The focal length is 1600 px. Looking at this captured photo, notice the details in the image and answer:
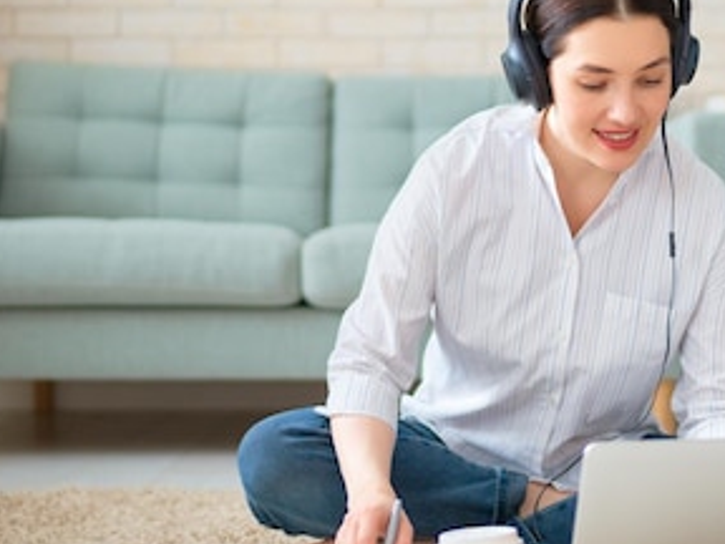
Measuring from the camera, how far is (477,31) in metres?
4.11

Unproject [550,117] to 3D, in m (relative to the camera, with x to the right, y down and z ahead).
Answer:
(0.22, -0.18, 1.86)

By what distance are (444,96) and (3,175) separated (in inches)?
41.7

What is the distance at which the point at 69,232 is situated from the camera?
330 centimetres

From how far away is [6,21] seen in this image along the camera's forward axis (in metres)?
4.20

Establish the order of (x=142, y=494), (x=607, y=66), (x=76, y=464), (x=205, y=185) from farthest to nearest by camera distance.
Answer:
(x=205, y=185) > (x=76, y=464) > (x=142, y=494) > (x=607, y=66)

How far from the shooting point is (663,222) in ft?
6.06

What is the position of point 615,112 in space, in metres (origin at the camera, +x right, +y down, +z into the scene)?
(0.26, -0.16, 1.63)

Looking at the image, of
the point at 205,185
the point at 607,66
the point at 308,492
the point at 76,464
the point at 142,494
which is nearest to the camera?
the point at 607,66

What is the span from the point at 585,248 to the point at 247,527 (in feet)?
2.69

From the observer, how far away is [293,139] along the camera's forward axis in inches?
152

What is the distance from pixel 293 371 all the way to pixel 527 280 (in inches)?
60.4

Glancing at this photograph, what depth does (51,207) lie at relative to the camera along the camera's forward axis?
3.88 metres

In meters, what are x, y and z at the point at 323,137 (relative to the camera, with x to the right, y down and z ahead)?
(-0.09, -0.33, 3.89)

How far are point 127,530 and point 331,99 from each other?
175 centimetres

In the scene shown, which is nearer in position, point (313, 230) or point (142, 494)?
point (142, 494)

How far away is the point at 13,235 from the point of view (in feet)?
10.8

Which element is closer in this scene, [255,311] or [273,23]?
[255,311]

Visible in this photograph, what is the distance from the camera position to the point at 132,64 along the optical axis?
13.7 feet

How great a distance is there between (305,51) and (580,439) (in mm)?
2379

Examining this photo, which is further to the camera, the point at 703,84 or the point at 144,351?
the point at 703,84

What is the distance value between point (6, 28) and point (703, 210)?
2745mm

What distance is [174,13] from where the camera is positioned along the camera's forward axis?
417cm
